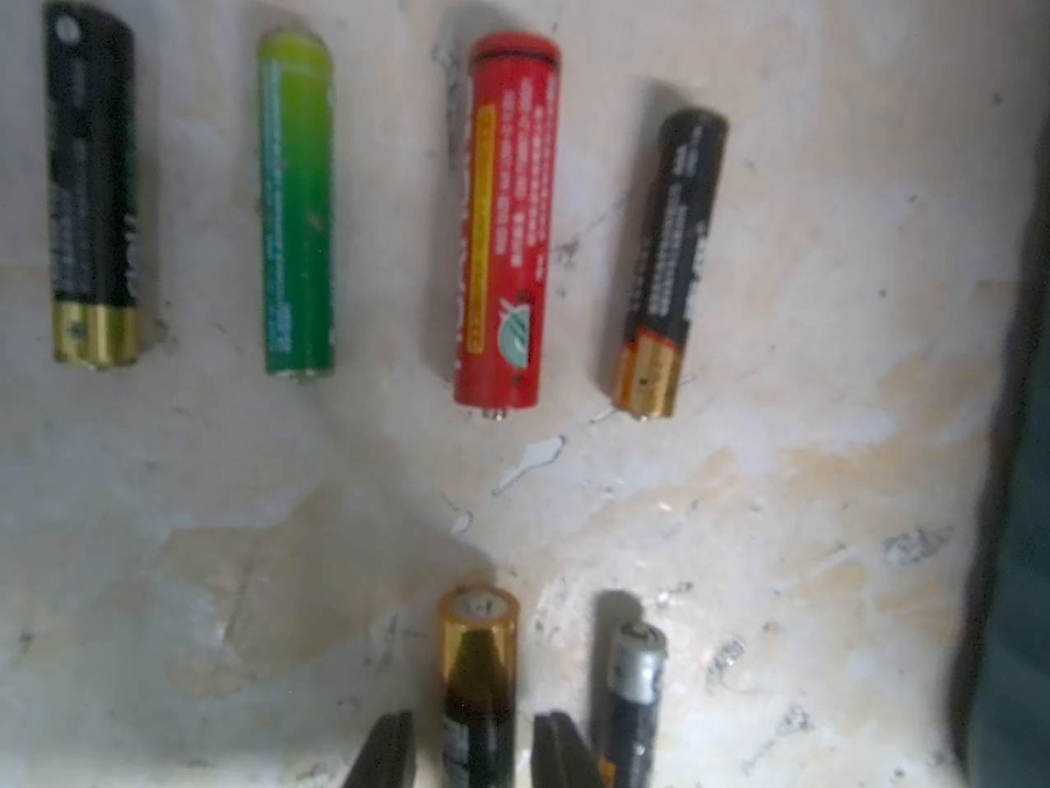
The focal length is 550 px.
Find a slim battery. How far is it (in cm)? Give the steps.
Position in the image: (476, 608)
Opposite edges: (443, 739), (513, 739)
Size in pixels = 513 − 443 = 70 px
Physical size ≈ 1.2 cm
Depth = focal length × physical size ÷ size in pixels = 550 × 1.2 ÷ 70 = 9.4 cm
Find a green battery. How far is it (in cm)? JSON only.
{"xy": [295, 59], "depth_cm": 7.3}
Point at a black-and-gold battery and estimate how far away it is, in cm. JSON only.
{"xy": [92, 159], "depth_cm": 7.3}
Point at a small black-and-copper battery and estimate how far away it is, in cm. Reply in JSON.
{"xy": [696, 128], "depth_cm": 8.0}
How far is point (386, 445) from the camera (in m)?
0.093
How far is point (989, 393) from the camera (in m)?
0.105
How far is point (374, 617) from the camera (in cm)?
9.8
